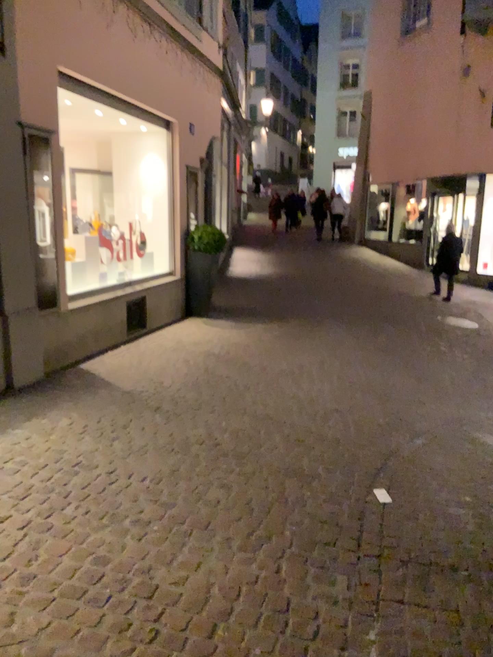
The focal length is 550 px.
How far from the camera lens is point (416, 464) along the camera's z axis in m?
3.67

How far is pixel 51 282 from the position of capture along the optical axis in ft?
15.4

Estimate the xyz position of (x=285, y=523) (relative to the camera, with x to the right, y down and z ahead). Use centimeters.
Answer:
(19, 99, 269)

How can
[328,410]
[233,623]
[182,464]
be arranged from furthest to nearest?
[328,410] > [182,464] > [233,623]

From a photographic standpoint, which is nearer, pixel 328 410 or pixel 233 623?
pixel 233 623

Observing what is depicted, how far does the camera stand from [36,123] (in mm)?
4438

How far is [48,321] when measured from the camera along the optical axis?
4.62 m

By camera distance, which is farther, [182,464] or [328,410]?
[328,410]

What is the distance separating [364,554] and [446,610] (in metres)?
0.44

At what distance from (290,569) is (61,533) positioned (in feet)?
3.31

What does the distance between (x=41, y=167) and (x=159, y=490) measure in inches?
116

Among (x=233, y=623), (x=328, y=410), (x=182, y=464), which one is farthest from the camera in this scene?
(x=328, y=410)

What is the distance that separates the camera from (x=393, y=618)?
6.76 feet

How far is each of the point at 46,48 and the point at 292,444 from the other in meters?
3.80

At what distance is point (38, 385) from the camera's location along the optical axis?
4453 mm

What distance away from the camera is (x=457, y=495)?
318cm

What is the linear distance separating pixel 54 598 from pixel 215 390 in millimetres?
2923

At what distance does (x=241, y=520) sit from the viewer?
8.77ft

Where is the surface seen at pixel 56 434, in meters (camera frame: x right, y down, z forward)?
(-1.22, 0.73, 3.54)

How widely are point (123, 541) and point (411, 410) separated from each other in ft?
10.8

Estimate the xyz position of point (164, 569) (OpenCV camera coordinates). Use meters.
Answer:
(-0.33, 1.01, 2.23)

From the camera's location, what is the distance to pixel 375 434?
14.0ft
